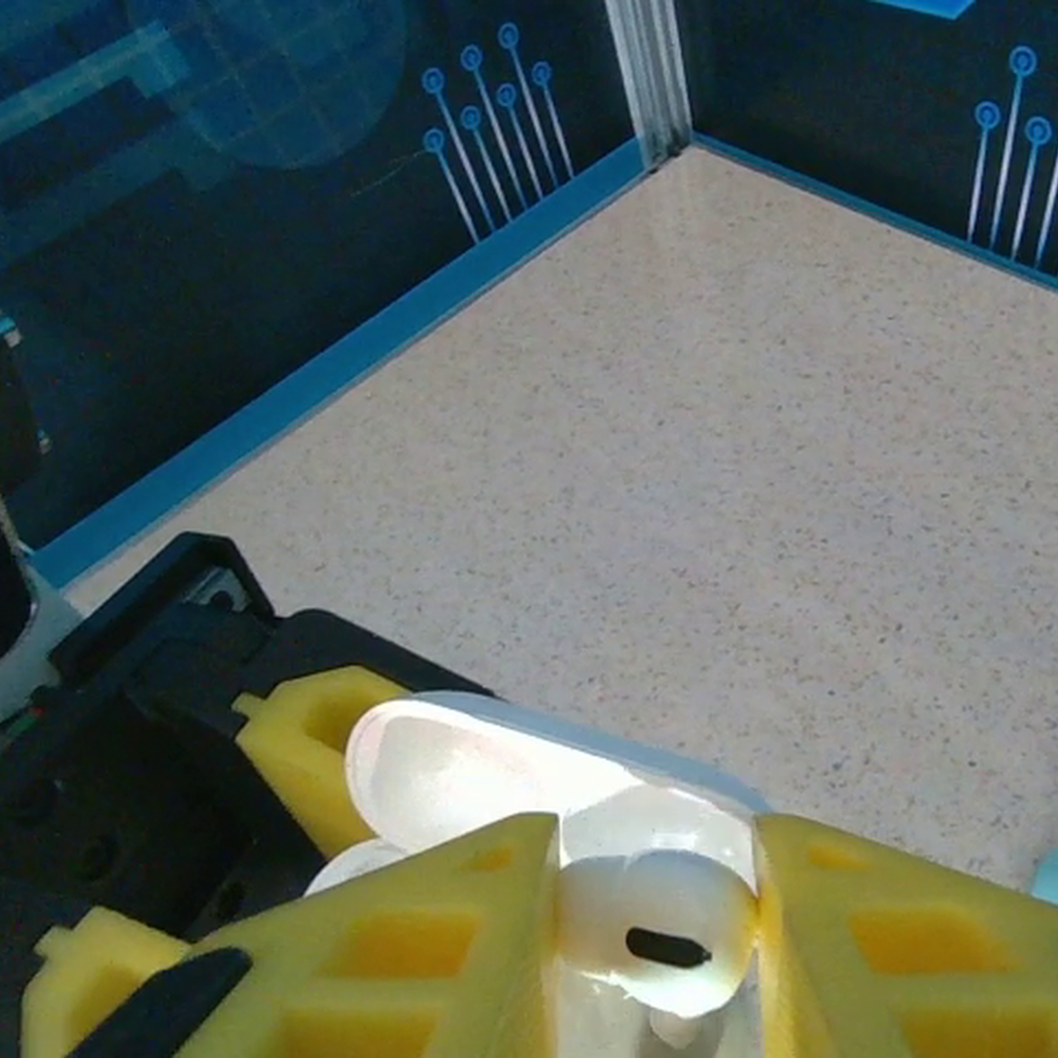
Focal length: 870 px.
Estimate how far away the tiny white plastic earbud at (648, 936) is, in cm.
8.7
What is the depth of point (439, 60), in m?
0.65
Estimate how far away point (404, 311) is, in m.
0.71
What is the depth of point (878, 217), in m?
0.67
